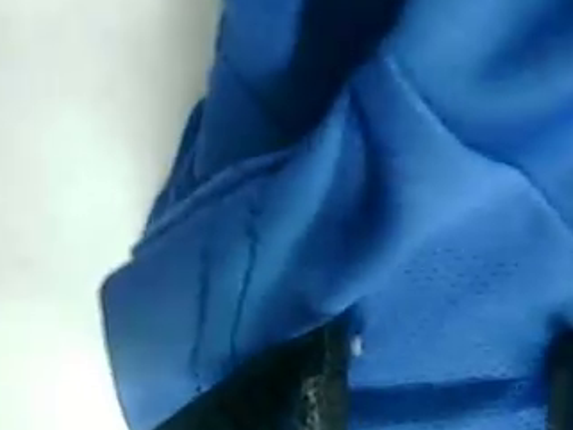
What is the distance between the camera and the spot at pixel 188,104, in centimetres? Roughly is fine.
Depth: 11 centimetres.
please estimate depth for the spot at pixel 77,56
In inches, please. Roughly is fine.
Approximately 4 inches.
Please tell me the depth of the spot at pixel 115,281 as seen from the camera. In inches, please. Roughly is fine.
It's 5 inches away.
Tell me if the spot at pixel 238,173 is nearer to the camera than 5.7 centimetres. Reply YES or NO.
NO
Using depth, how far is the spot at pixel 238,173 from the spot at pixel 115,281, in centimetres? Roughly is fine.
They're about 3 centimetres apart.
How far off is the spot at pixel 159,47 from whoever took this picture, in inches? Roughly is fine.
Looks like 4 inches.
